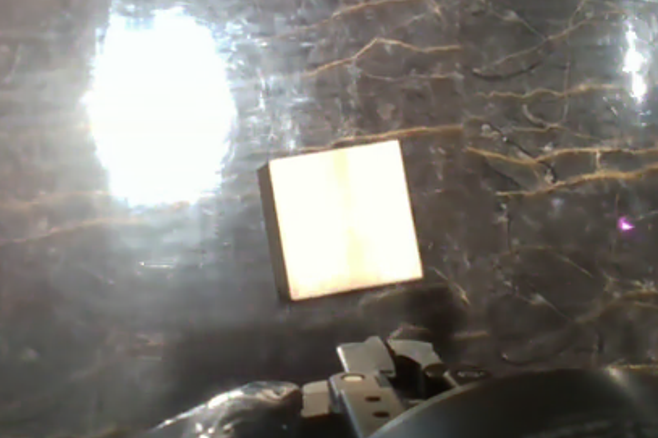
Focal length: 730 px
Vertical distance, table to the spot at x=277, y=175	54 mm
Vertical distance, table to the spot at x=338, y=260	56 mm
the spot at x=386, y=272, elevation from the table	57 mm
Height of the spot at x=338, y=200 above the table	56 mm
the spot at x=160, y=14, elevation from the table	0 mm
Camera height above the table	366 mm
